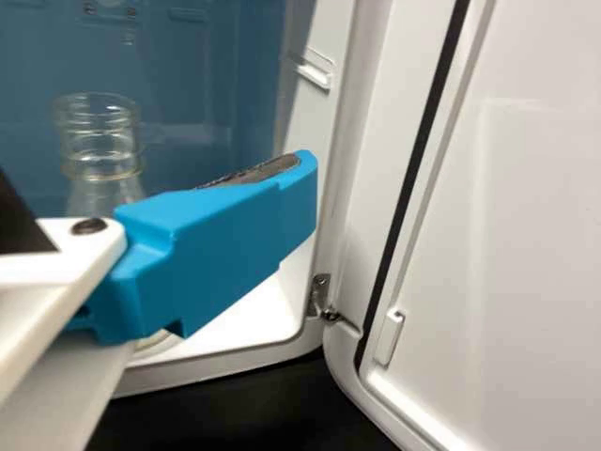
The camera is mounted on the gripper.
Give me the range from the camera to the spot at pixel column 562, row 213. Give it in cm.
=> About 14.4cm.
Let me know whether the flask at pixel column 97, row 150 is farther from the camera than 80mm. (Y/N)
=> Y
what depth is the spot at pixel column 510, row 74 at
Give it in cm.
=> Maybe 14.4cm.
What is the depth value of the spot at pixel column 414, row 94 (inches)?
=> 6.6in from the camera.
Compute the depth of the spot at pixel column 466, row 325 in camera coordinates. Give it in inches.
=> Around 7.2in.
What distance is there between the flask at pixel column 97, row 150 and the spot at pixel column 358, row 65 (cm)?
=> Around 12.3cm.
